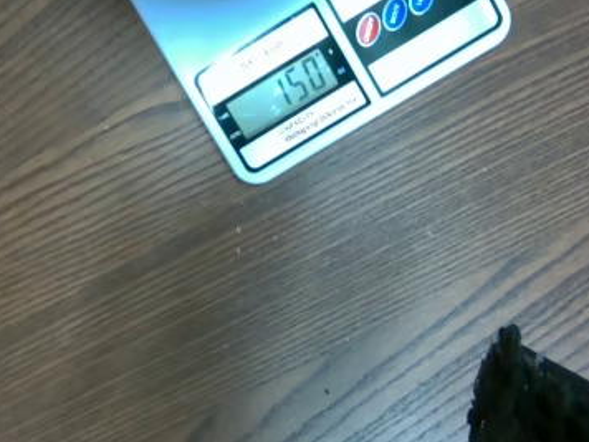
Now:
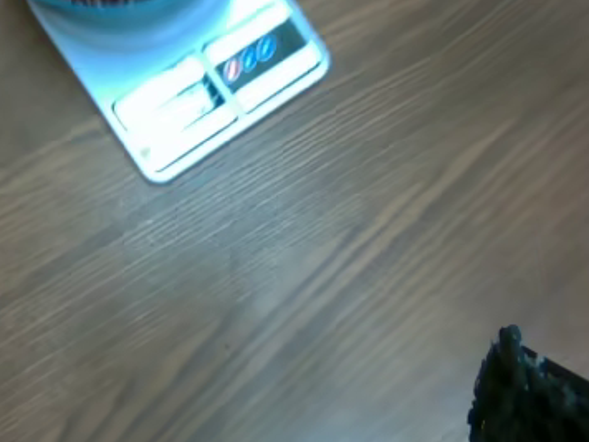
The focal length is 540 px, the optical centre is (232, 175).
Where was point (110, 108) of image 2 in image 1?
[192, 80]
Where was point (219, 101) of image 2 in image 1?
[345, 76]
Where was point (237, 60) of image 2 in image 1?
[377, 15]
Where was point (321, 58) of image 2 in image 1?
[502, 16]
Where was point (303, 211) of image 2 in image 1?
[446, 230]
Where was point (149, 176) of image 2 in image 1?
[241, 173]
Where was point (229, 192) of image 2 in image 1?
[347, 198]
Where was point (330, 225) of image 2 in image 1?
[481, 253]
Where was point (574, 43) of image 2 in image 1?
out of view
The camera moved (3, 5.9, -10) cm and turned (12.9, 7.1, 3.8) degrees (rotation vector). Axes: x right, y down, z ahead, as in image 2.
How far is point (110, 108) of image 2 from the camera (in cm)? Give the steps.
Same point in image 1: (192, 80)
Lens distortion: small
Corrected for the turn = (192, 80) rotated by (-12.9, -7.1, -3.8) degrees = (122, 207)
Disparity in y = 207 − 108 = 99 px
Pixels from centre = 207 − 175 = 32 px
Depth = (focal length × move down − pixels from centre × move ahead) / disparity = (540 × 5.9 − 32 × (-10)) / 99 = (3186 − (-320)) / 99 = 3506 / 99 = 35.4 cm
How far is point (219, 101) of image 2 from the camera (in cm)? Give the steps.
Same point in image 1: (345, 76)
Lens distortion: small
Corrected for the turn = (345, 76) rotated by (-12.9, -7.1, -3.8) degrees = (273, 195)
Disparity in y = 195 − 101 = 94 px
Pixels from centre = 195 − 175 = 20 px
Depth = (focal length × move down − pixels from centre × move ahead) / disparity = (540 × 5.9 − 20 × (-10)) / 94 = (3186 − (-200)) / 94 = 3386 / 94 = 36.0 cm
